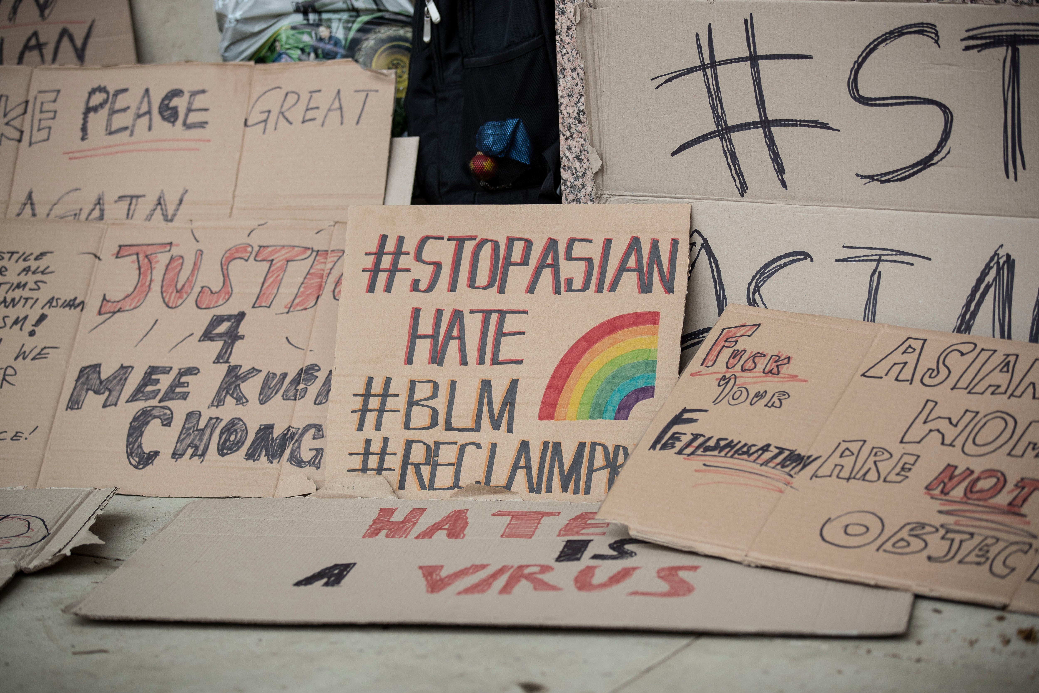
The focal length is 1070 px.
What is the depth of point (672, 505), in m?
1.305
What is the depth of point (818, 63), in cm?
154.6
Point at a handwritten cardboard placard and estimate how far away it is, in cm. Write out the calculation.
Pixel: (459, 573)
Edges: (73, 605), (908, 598)
Size in the image = √((908 - 73)² + (605 - 598)²) = 835 px
Physical size ≈ 98.0 cm
Distance = focal length · physical size / size in the image = 1070 · 98.0 / 835 = 125.6 cm
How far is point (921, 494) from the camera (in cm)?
126.2
